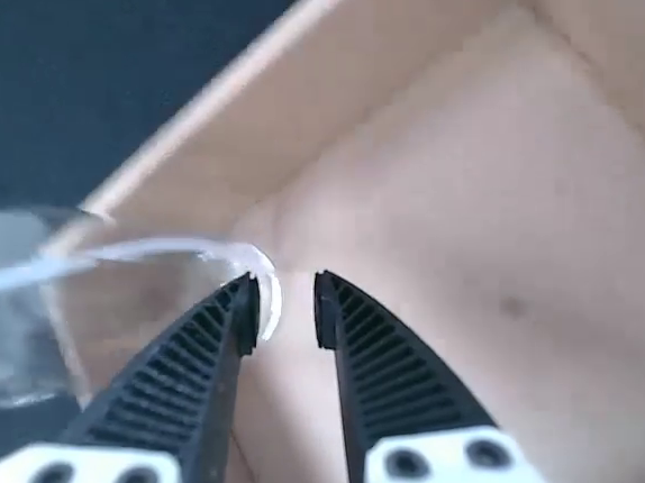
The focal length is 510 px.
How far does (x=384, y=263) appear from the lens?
0.519 feet

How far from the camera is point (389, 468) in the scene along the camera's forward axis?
78 millimetres

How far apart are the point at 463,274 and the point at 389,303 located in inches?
0.95

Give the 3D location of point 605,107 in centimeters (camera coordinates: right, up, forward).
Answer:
(7.3, 3.5, 13.3)

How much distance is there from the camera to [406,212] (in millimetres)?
156

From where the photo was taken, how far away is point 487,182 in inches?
5.74

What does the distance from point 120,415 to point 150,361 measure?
1.3 cm

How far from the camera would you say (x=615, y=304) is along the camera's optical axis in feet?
0.428

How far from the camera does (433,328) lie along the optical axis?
151 millimetres

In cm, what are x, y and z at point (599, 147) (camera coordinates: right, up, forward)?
(7.2, 2.4, 13.4)

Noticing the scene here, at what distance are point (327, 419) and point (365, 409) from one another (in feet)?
0.261

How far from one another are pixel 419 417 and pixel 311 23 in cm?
8.6

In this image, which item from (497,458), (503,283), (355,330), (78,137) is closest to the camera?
(497,458)

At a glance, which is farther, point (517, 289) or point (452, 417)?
point (517, 289)

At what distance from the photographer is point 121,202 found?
13.9 centimetres

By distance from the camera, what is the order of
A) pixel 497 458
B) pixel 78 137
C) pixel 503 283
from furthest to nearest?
pixel 78 137 > pixel 503 283 > pixel 497 458

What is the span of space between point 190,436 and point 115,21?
20.0 centimetres

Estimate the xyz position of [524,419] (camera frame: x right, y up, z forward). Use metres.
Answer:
(0.053, -0.047, 0.138)

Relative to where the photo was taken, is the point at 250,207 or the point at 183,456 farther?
the point at 250,207

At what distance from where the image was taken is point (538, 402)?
0.137 meters

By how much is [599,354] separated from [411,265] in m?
0.053

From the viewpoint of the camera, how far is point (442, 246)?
5.93 inches
